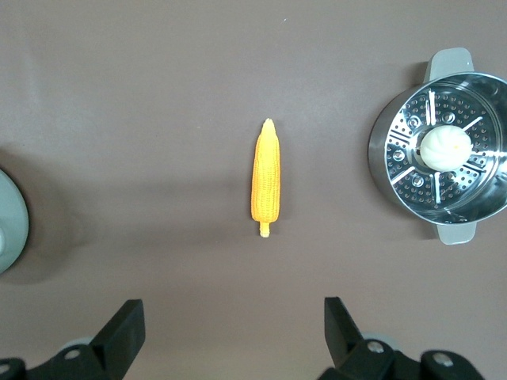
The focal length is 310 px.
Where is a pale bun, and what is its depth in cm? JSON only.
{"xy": [444, 145], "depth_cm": 49.9}
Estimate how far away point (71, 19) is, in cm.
52.9
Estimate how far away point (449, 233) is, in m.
0.503
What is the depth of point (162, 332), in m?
0.621
